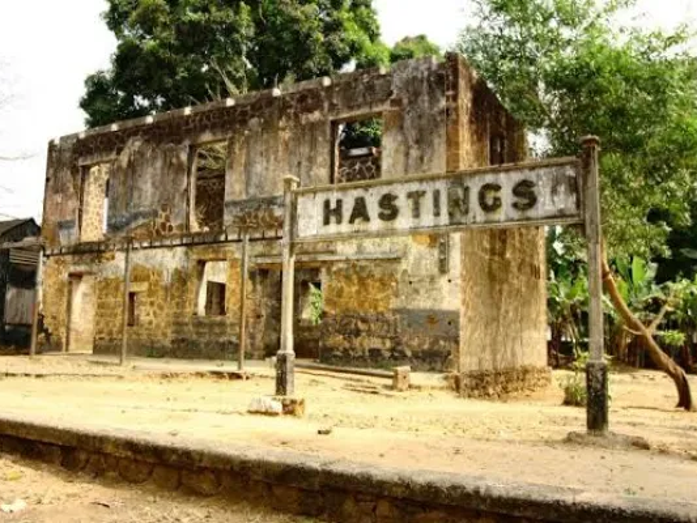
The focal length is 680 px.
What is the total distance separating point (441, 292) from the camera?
37.5 ft

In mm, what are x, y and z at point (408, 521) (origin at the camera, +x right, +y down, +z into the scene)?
(287, 1251, 3286)

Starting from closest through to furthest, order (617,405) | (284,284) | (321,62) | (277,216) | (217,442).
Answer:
(217,442) < (284,284) < (617,405) < (277,216) < (321,62)

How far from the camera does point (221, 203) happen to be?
63.1ft

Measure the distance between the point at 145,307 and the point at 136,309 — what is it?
0.98ft

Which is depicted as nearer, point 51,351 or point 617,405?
point 617,405

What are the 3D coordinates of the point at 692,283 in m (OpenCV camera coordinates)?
(10.74, 0.68, 22.03)

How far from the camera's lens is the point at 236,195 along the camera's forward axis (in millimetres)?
14393

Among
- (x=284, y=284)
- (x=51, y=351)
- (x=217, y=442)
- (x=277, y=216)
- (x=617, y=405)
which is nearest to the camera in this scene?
(x=217, y=442)

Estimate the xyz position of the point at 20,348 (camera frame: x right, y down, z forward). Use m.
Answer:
(-9.10, 2.41, 18.15)

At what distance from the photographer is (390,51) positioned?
963 inches

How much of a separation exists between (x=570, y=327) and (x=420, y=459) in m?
17.8

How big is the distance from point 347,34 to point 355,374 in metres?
14.8

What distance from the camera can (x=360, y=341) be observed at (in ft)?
39.7

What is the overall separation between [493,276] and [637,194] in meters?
4.99

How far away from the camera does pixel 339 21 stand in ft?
75.0

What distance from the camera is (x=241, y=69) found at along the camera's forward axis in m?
22.4

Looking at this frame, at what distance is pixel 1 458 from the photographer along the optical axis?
15.2ft

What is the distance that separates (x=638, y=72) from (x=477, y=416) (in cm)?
944

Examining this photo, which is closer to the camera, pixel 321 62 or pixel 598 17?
pixel 598 17

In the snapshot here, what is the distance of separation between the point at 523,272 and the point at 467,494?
11597 mm

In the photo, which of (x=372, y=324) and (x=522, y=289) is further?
(x=522, y=289)

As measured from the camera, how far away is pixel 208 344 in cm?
1393
